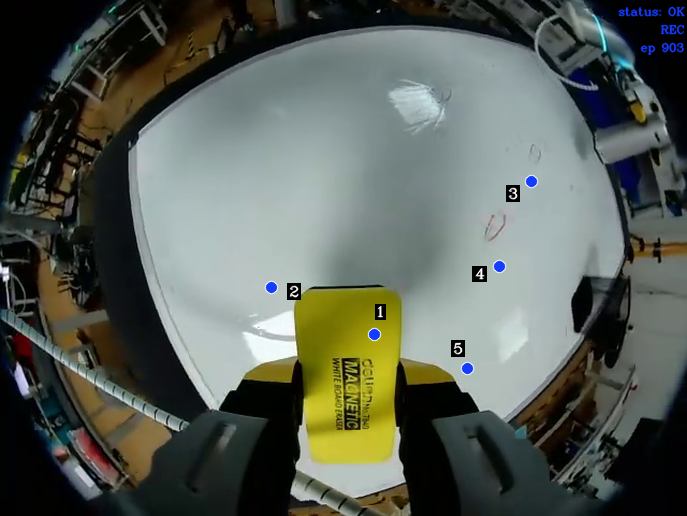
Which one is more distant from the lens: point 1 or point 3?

point 3

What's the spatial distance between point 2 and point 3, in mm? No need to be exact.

323

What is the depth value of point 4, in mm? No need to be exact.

199

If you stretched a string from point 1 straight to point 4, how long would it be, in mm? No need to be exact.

183

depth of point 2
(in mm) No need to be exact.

183

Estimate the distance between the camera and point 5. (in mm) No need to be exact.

198

